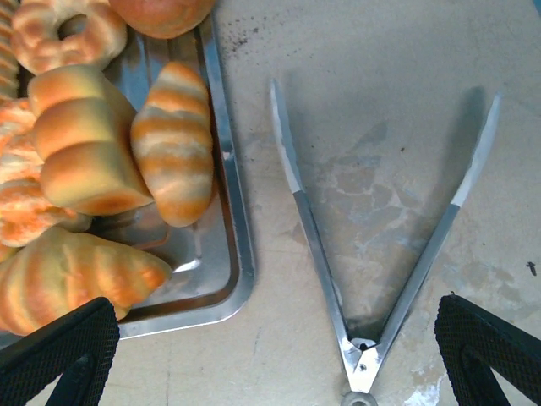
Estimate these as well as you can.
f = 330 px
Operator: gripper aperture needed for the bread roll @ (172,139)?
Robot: 5.7cm.
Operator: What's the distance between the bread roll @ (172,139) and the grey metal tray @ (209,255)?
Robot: 9.2cm.
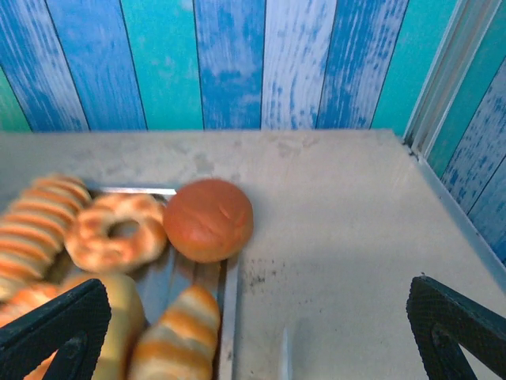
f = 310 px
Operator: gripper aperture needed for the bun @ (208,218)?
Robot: 8.8cm.
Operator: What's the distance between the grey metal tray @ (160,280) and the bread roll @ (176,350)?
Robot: 9.6cm.
